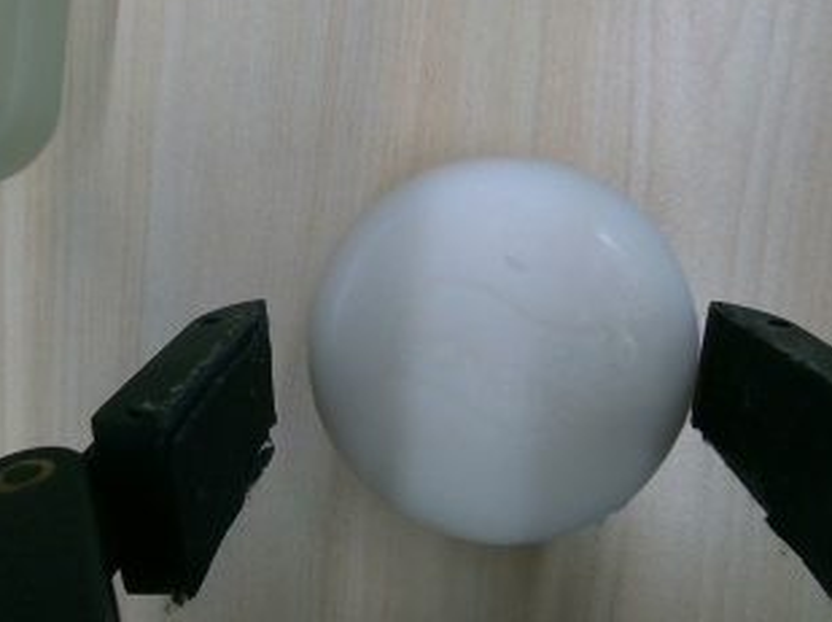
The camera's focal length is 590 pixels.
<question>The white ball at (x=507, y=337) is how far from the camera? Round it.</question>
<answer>9 cm</answer>
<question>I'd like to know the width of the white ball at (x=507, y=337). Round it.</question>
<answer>6 cm</answer>
